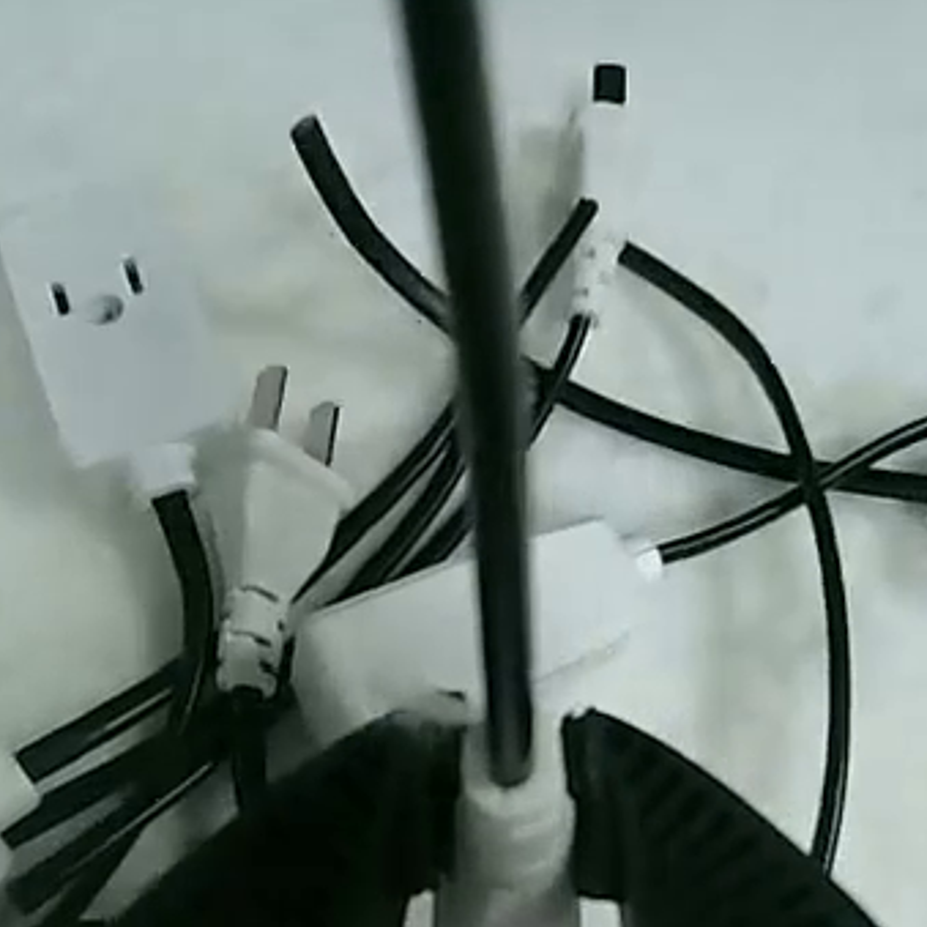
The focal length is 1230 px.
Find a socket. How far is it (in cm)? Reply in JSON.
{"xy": [102, 337], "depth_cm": 20.1}
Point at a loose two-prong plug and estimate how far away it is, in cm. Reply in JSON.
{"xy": [293, 474], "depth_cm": 19.7}
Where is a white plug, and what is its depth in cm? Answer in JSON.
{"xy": [504, 925], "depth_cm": 12.1}
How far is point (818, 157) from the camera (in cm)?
25.2
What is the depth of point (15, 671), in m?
0.194
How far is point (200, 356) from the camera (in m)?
0.201
